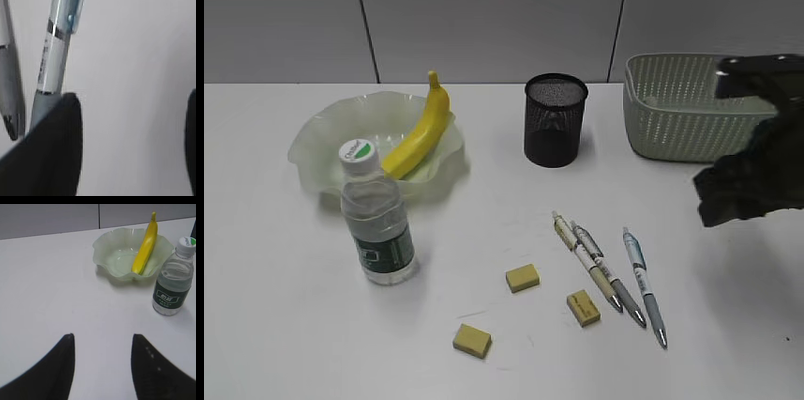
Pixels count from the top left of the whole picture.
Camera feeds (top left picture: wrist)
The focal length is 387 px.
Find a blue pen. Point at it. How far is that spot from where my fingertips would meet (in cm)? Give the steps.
Where the fingertips would meet: at (134, 123), depth ≈ 12.1 cm
Blue pen: at (65, 17), depth ≈ 21.3 cm
Forward = object depth - fingertip depth = 21.3 - 12.1 = 9.2 cm
Right of the fingertips ≈ -3.9 cm
Down from the fingertips ≈ -3.9 cm
Distance = √(forward² + right² + down²) = √(9.2² + (-3.9)² + (-3.9)²) = 10.7 cm
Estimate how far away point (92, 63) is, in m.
0.217
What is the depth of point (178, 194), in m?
0.218
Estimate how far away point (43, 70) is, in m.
0.217
